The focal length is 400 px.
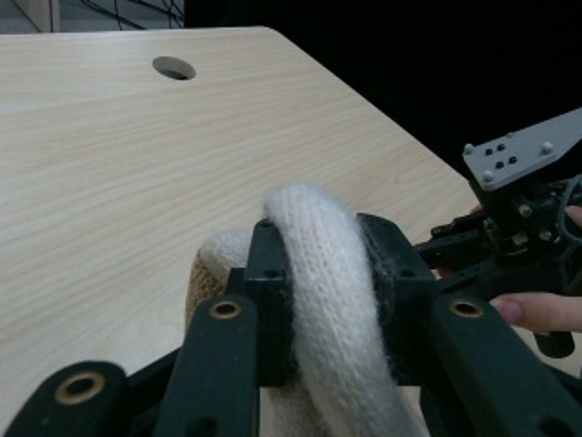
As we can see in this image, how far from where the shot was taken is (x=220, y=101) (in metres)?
0.45

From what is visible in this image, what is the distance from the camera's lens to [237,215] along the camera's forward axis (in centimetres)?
33.5

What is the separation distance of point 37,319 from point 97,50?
31.4 centimetres

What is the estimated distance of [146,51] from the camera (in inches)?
17.93

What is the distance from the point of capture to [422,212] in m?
0.45

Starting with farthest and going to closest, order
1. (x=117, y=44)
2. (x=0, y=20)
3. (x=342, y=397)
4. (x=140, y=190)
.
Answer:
(x=0, y=20) → (x=117, y=44) → (x=140, y=190) → (x=342, y=397)

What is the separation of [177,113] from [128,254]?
0.596 feet

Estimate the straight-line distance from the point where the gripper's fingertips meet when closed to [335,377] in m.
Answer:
0.04

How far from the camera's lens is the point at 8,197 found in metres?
0.27

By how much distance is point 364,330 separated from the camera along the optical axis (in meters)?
0.08

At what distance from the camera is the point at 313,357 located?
0.08m

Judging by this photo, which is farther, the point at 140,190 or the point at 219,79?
the point at 219,79

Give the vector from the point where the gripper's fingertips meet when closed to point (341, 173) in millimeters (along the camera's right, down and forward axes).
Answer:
(45, -57, 323)

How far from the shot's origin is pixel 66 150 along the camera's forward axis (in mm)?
312

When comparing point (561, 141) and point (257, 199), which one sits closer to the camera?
point (561, 141)

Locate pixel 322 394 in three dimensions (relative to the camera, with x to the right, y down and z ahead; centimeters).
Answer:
(0.7, 3.6, 8.1)

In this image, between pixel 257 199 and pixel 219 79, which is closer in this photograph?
pixel 257 199

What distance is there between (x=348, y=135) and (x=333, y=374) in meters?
0.45

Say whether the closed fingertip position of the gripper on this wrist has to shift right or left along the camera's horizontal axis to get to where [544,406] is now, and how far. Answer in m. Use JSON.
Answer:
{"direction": "right", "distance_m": 0.022}

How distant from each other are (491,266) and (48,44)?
1.470 ft

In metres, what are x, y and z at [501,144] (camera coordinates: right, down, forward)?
(0.128, -0.045, 0.238)

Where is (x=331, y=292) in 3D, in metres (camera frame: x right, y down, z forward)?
(0.009, 0.016, 0.085)

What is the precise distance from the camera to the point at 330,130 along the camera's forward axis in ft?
1.61

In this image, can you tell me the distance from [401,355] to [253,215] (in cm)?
26.8

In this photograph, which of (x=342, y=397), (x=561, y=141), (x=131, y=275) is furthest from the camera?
(x=131, y=275)

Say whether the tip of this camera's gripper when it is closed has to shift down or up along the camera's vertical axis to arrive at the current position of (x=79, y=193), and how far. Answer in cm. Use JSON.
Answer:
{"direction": "up", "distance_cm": 2.6}

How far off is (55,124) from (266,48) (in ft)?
1.16
